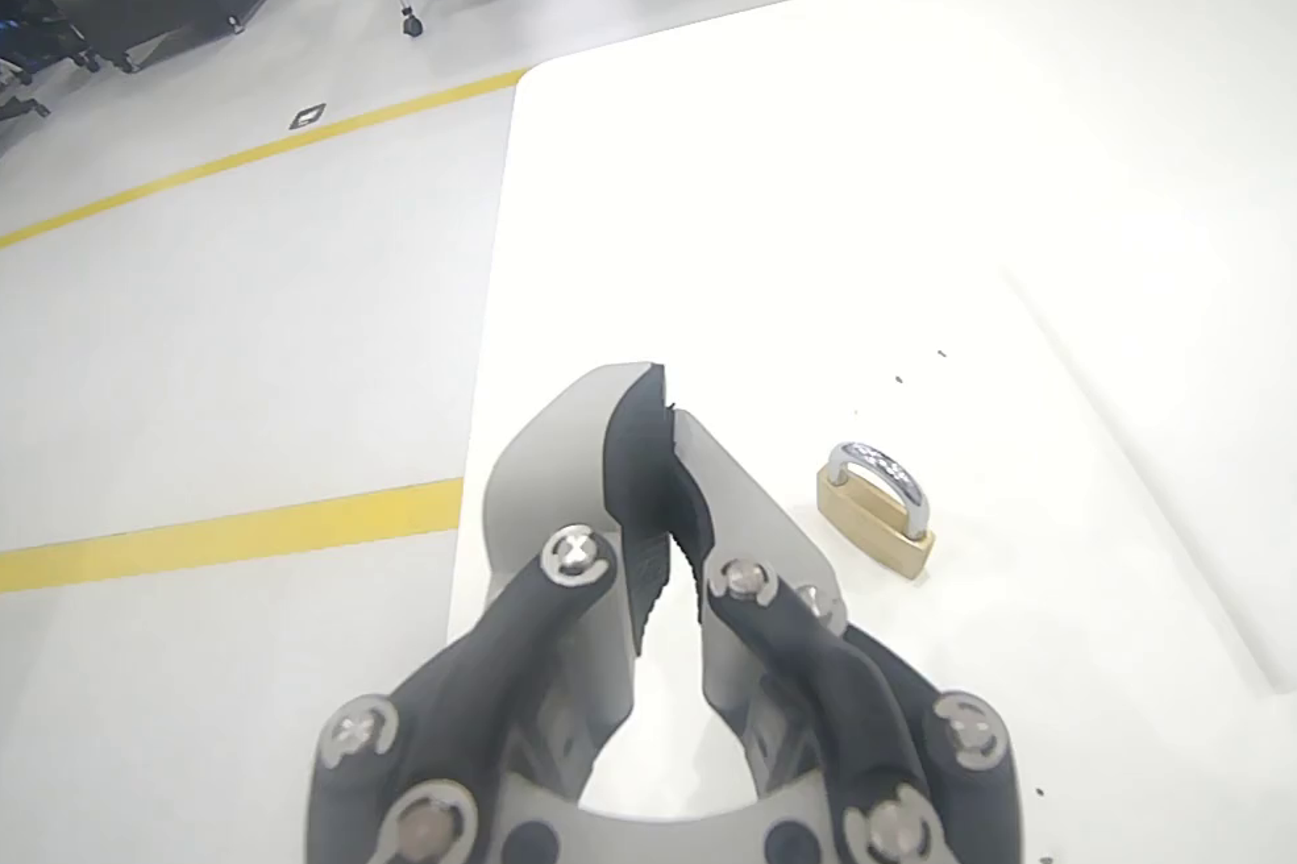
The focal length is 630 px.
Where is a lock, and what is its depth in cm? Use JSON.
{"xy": [876, 514], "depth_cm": 21.6}
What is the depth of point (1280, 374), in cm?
23.7
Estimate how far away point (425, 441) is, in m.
1.212
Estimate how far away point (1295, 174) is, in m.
0.286
